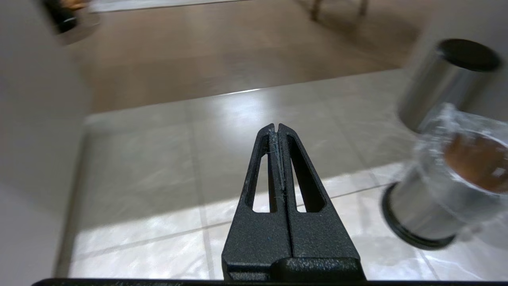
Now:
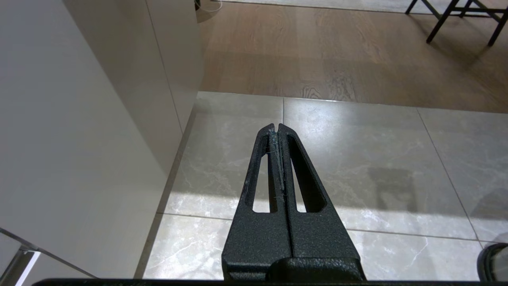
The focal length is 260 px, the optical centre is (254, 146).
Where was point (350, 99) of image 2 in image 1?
[252, 87]
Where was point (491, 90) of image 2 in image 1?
[369, 53]
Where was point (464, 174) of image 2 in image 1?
[359, 132]
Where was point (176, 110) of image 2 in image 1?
[57, 143]
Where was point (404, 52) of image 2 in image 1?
[294, 33]
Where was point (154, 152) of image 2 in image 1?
[31, 198]
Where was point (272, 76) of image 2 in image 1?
[172, 80]
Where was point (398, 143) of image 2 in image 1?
[302, 118]
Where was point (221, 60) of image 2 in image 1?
[114, 76]
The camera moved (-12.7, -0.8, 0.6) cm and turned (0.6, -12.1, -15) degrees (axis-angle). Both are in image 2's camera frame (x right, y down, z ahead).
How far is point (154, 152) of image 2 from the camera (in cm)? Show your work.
Match in image 1: (31, 198)
Lens distortion: small
With the camera's turn undone = (31, 198) rotated by (-0.6, 12.1, 15) degrees = (107, 149)
Disparity in x = 107 − 154 = -47 px
Pixels from centre = 107 − 254 = -147 px
Depth = (focal length × move right − pixels from centre × move ahead) / disparity = (260 × (-12.7) − (-147) × 0.6) / (-47) = (-3302 − (-88.2)) / (-47) = -3213.8 / (-47) = 68.4 cm
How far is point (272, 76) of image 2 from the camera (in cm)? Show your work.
Match in image 1: (172, 80)
Lens distortion: small
With the camera's turn undone = (172, 80) rotated by (-0.6, 12.1, 15) degrees = (247, 74)
Disparity in x = 247 − 272 = -25 px
Pixels from centre = 247 − 254 = -7 px
Depth = (focal length × move right − pixels from centre × move ahead) / disparity = (260 × (-12.7) − (-7) × 0.6) / (-25) = (-3302 − (-4.2)) / (-25) = -3297.8 / (-25) = 131.9 cm
